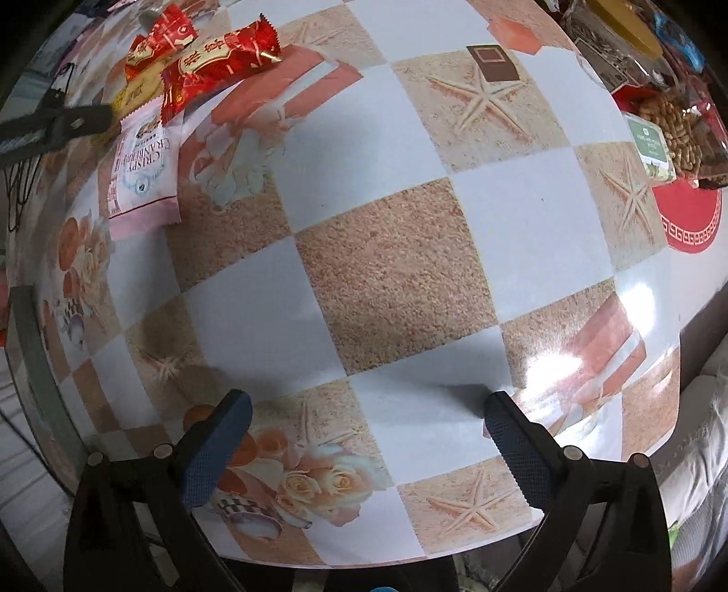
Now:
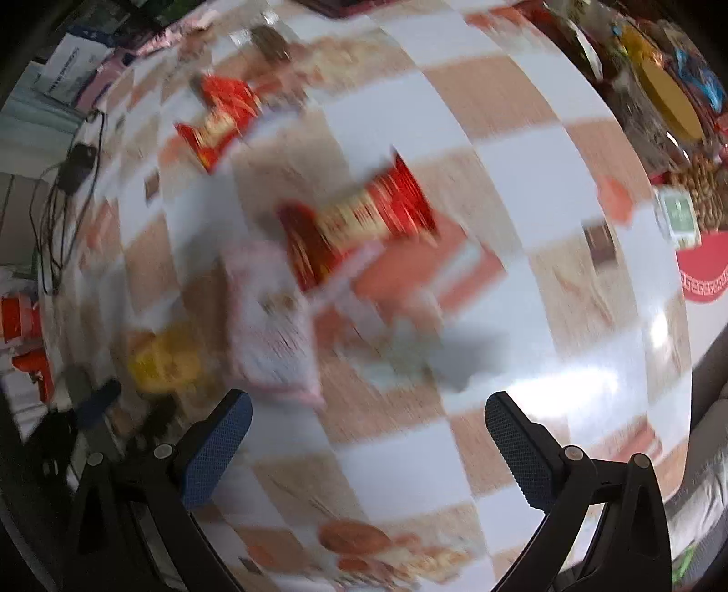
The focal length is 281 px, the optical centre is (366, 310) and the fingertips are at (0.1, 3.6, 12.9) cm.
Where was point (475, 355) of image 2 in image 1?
[325, 156]
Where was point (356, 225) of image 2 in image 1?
[206, 55]
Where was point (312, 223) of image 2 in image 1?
[177, 66]
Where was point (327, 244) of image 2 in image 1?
[182, 73]
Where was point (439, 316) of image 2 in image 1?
[286, 122]
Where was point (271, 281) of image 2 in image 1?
[149, 119]
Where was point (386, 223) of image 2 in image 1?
[232, 50]
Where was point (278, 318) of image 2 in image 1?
[145, 137]
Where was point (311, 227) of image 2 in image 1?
[176, 68]
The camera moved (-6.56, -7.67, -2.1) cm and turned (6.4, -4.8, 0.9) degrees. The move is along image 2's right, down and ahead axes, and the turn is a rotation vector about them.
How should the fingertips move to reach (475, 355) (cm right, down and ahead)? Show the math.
Same point in image 1: (325, 156)
Lens distortion: too large to triangulate
Depth by eye ~ 13.5 cm
Right of the camera ~ 5.6 cm
Down from the camera ~ 2.3 cm
Offset = (right, down, depth) - fingertips = (5.6, 2.3, 13.5) - (0.1, 3.6, 12.9) = (5.5, -1.3, 0.6) cm
Would the fingertips close on that exact spot? no
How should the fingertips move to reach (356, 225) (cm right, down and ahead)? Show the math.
Same point in image 1: (206, 55)
Lens distortion: too large to triangulate
Depth by eye ~ 11.3 cm
Right of the camera ~ -0.4 cm
Down from the camera ~ -3.6 cm
Offset = (right, down, depth) - fingertips = (-0.4, -3.6, 11.3) - (0.1, 3.6, 12.9) = (-0.5, -7.2, -1.6) cm
Would the fingertips close on that exact spot? no
